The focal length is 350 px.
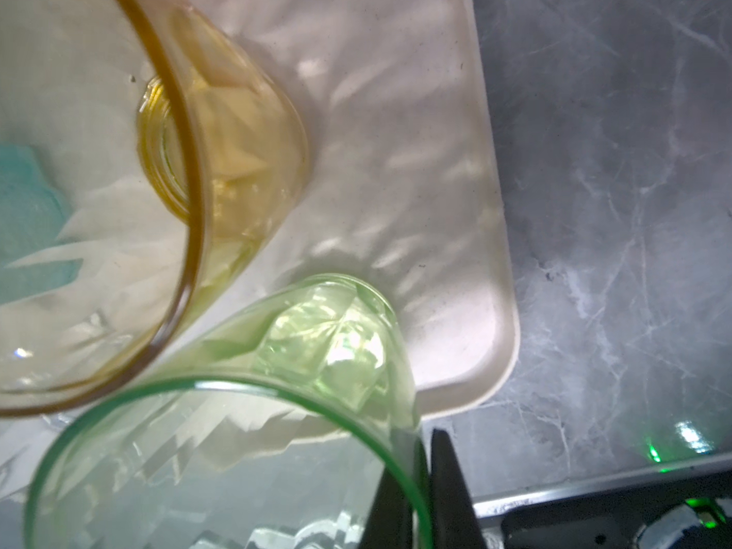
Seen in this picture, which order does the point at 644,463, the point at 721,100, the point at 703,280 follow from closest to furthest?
the point at 721,100, the point at 703,280, the point at 644,463

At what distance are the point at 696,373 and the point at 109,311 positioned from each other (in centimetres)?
27.5

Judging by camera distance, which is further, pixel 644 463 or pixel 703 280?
pixel 644 463

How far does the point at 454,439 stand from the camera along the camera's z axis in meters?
0.177

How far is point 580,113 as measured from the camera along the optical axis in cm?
12.3

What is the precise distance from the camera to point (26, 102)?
0.151 metres

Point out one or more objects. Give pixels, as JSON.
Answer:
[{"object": "short green glass", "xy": [330, 337]}]

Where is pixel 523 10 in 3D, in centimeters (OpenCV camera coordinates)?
(5.8, -9.2, 11.6)

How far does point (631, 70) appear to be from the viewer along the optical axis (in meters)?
0.116

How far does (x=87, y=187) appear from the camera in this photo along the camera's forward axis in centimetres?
15.8

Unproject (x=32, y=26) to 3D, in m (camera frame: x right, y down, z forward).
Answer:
(-0.119, -0.085, 0.141)

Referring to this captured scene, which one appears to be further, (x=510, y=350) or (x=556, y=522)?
(x=556, y=522)

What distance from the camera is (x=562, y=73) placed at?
12.0 cm

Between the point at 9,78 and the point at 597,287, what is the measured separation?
0.248 m

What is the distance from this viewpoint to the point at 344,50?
12.7 centimetres

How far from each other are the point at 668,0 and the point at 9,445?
347 millimetres

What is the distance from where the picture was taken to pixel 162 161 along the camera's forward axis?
0.149 m

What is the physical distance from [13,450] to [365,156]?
224mm
